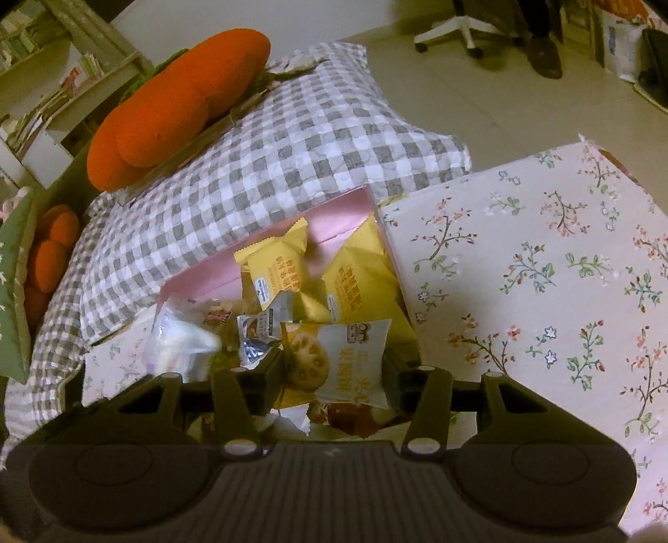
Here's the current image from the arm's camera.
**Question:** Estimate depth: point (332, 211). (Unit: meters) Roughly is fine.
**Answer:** 0.28 meters.

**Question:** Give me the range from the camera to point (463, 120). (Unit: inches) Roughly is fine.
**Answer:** 33 inches.

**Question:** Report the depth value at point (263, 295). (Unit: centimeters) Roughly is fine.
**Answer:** 23 centimeters.

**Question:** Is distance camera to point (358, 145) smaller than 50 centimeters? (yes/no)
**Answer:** Yes.

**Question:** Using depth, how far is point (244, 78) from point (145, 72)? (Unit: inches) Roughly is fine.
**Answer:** 71 inches.

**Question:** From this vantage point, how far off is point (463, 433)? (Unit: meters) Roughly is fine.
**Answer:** 0.17 meters.

